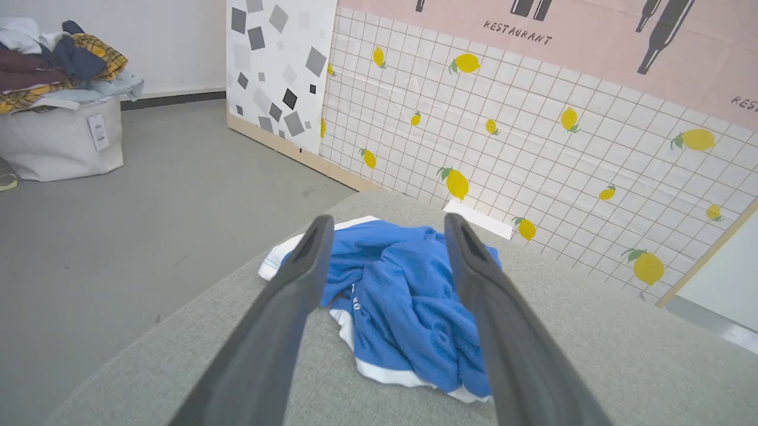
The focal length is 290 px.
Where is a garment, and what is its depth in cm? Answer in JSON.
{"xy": [402, 302], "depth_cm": 22.8}
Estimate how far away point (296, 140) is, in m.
1.226
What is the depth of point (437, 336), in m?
0.218
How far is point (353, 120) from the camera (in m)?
1.054
